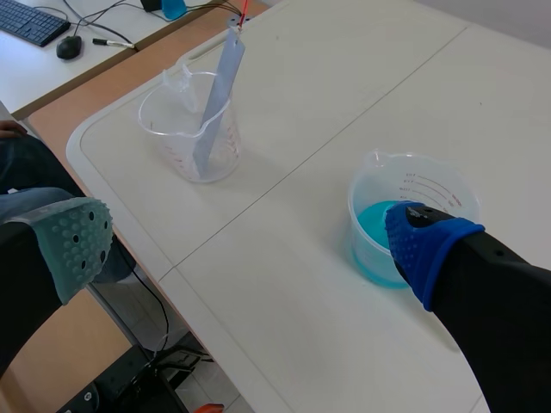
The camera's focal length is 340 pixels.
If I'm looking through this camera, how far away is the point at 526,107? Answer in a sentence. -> Seen from the camera, the point at 526,107 lies at a depth of 0.396 metres.
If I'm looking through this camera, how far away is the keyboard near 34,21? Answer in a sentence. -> Seen from the camera, the keyboard near 34,21 lies at a depth of 0.999 metres.
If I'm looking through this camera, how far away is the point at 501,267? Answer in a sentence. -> Seen from the camera, the point at 501,267 lies at a depth of 0.071 metres.
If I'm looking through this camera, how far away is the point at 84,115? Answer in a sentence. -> Seen from the camera, the point at 84,115 lies at a depth of 0.789 metres.
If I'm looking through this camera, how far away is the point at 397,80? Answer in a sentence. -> Seen from the camera, the point at 397,80 lies at a depth of 0.441 metres.
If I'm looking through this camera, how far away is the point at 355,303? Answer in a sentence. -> Seen from the camera, the point at 355,303 lies at a depth of 0.297 metres.
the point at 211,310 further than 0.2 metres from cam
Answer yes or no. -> yes
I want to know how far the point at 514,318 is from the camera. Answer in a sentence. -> The point at 514,318 has a depth from the camera of 0.067 metres.
